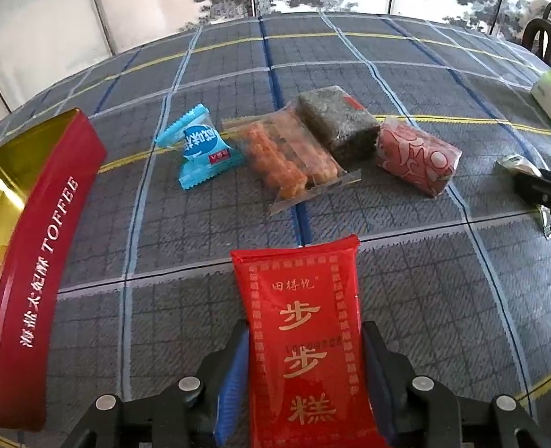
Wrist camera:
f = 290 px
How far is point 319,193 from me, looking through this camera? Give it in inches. Somewhere near 6.5 inches.
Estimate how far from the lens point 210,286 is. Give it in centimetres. The camera is 14.4 centimetres from point 210,286.
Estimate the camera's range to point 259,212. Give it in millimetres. It's about 168 millimetres away.
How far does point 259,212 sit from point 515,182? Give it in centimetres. ~18.9 centimetres
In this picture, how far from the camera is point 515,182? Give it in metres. Roughly 0.162 metres.
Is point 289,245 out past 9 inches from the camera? No
